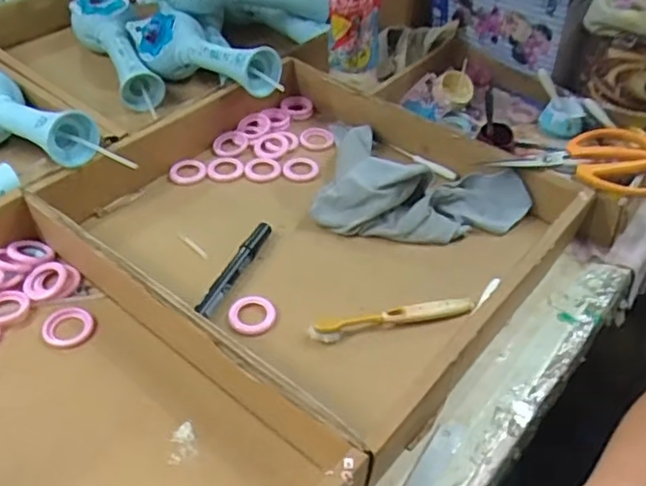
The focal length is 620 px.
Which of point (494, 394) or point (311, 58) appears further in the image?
point (311, 58)

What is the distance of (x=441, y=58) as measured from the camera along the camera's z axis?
0.80 meters

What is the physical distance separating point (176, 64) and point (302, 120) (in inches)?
6.20

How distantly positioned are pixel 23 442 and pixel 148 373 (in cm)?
9.2

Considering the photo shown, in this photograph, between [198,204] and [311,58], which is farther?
[311,58]

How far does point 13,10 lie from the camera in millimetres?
765

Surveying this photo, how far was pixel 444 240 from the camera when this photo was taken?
578mm

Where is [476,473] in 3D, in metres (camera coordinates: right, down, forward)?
(0.105, 0.157, 0.428)

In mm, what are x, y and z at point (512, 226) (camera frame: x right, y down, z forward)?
(182, -16, 599)

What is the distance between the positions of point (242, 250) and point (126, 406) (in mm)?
160

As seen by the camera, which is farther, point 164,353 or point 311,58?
point 311,58

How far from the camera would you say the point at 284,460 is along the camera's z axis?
1.375 ft

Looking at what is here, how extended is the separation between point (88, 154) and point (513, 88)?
51.5 cm

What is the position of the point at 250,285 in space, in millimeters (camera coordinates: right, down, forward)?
(-61, 35, 522)

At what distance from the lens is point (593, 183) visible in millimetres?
583

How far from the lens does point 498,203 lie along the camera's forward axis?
24.10 inches

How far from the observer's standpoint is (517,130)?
74.0 cm

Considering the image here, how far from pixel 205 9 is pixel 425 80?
0.27 m

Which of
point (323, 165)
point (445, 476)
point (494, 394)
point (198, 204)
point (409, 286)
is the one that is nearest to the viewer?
point (445, 476)

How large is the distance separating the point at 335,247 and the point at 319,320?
0.10 metres

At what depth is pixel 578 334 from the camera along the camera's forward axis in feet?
1.69

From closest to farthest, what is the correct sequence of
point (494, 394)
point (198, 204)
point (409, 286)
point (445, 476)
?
point (445, 476), point (494, 394), point (409, 286), point (198, 204)

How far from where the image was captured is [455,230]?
1.918 ft
